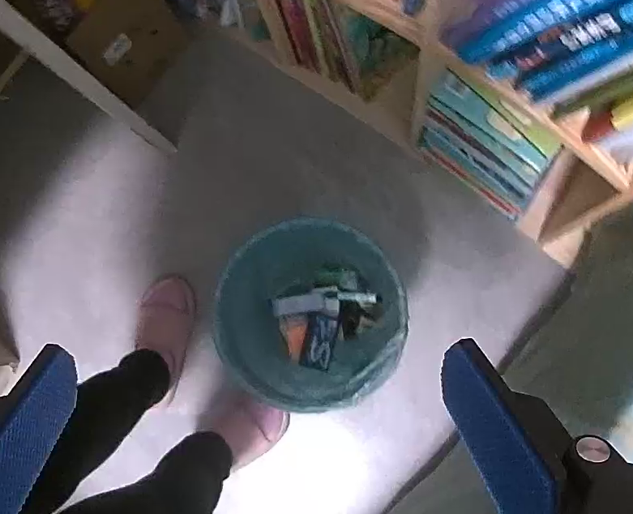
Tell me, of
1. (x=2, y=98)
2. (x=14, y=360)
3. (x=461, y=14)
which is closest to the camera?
(x=461, y=14)

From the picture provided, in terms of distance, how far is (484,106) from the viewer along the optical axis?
24.85 inches

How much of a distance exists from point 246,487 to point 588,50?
33.24 inches

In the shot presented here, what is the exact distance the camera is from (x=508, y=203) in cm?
77.6

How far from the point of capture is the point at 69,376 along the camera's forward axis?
104 mm

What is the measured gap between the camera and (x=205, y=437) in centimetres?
77.3

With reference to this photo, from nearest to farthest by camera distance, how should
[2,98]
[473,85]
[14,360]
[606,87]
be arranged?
[606,87]
[473,85]
[14,360]
[2,98]

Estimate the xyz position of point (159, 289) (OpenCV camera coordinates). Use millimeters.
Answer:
(-283, 61, 870)

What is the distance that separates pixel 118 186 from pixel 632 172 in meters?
0.876

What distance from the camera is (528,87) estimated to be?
47.3 cm

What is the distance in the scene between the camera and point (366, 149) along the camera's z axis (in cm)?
89.0

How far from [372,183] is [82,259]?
22.96 inches

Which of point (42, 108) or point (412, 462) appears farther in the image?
point (42, 108)

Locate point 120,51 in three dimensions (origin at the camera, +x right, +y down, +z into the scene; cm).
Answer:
(-34.4, -36.4, 78.0)

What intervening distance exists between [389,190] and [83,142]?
63.1cm

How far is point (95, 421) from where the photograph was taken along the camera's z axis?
0.568 m

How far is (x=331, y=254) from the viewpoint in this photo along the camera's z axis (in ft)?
2.324

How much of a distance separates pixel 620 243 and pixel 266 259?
514 mm

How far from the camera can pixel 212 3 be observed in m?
0.851

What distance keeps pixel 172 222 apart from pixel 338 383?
44.9cm

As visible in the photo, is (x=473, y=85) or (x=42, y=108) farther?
(x=42, y=108)

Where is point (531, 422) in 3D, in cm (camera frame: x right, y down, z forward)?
(4.3, 3.3, 8.7)
